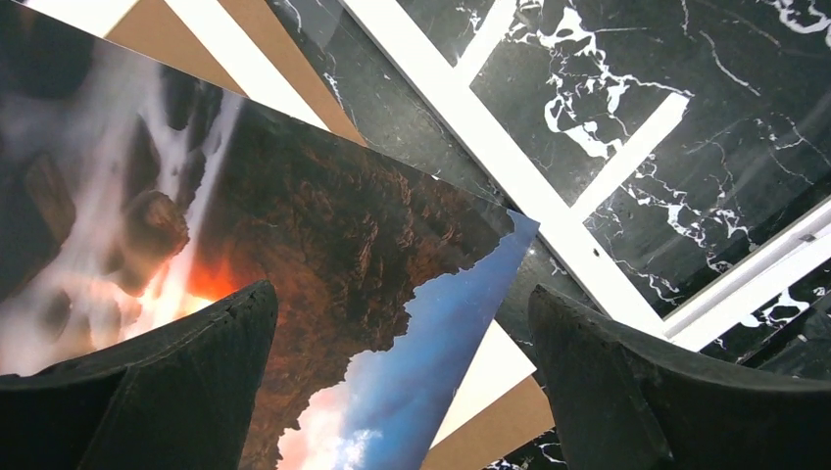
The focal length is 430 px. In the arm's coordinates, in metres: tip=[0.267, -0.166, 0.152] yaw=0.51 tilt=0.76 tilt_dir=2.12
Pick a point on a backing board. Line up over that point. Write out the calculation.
Backing board: pixel (495, 431)
Going straight down, the gripper lands at: (412, 243)
Offset right in the image ≈ 0.059 m
Offset up in the image ≈ -0.135 m
Image right, in the arm's axes = (cos(yaw), sin(yaw)) = (cos(0.51), sin(0.51)) = (0.873, 0.488)
Image up, in the arm's axes = (-sin(yaw), cos(yaw)) = (-0.488, 0.873)
Move = offset right × image right + offset up × image up = 0.059 × (0.873, 0.488) + (-0.135) × (-0.488, 0.873) = (0.117, -0.089) m
Goal = tip + move = (0.267, -0.166) + (0.117, -0.089) = (0.384, -0.255) m
Distance to move = √(0.117² + (-0.089)²) = 0.147 m
Lined up before the move (within 0.02 m)? 0.147 ≥ 0.02, so no
